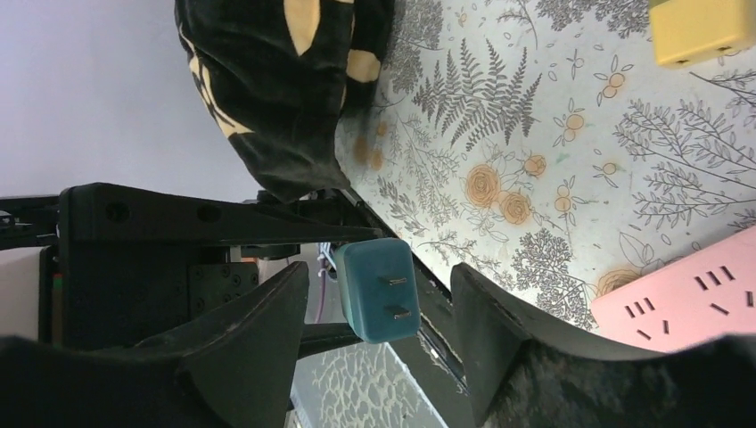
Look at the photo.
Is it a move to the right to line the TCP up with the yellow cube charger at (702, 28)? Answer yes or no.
yes
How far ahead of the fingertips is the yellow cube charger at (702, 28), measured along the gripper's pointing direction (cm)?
12.0cm
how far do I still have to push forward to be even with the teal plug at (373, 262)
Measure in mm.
8mm
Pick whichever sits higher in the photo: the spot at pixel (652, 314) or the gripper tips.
the gripper tips
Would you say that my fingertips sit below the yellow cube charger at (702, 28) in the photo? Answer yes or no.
yes
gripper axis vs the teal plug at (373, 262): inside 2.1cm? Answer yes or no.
yes
